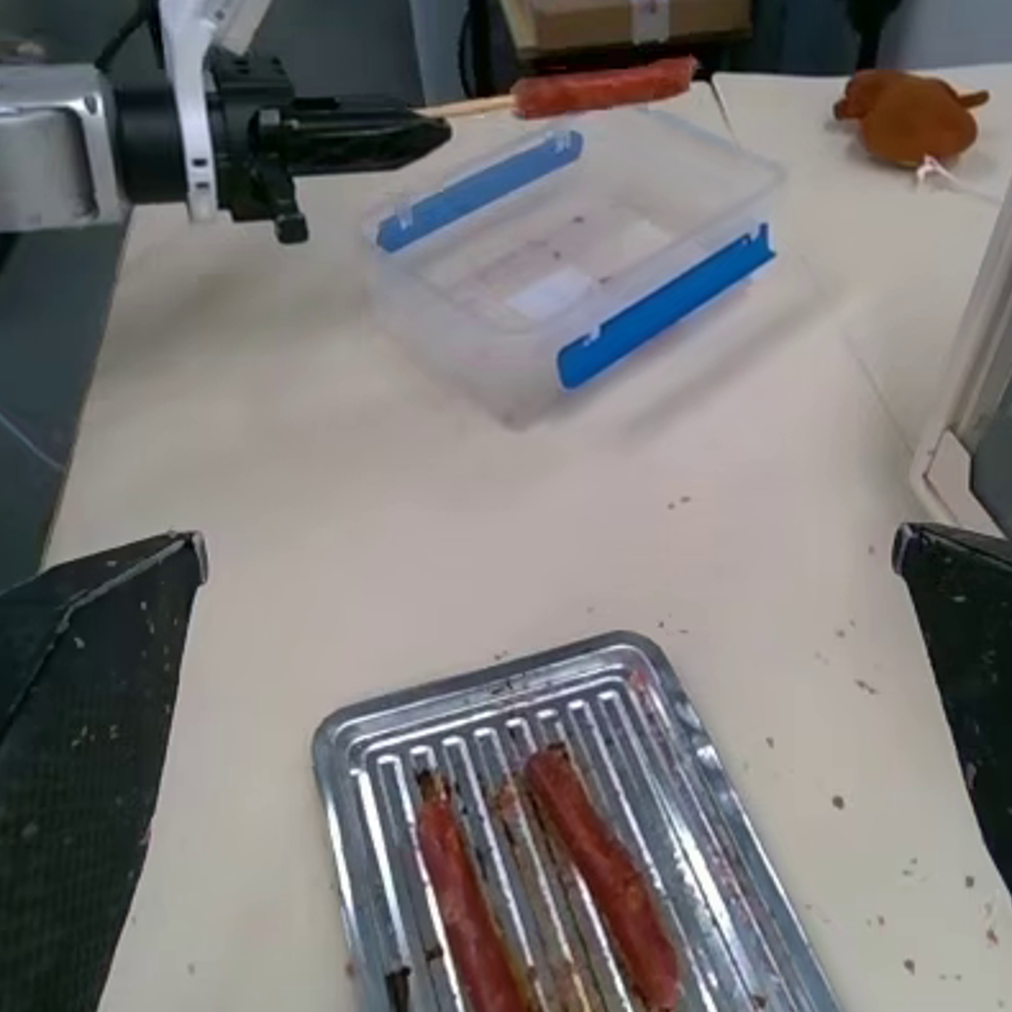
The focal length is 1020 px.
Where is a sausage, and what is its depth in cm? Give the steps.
Position in the image: (631, 913)
Opposite edges: (543, 752), (676, 1003)
Size in the image = √((676 − 543)² + (1003 − 752)²) = 284 px
Physical size ≈ 9.0 cm
Distance from the camera = focal length × physical size ÷ size in the image = 1020 × 9.0 ÷ 284 = 32.3 cm
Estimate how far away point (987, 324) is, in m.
0.38
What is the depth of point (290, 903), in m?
0.35
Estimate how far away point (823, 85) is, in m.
0.74
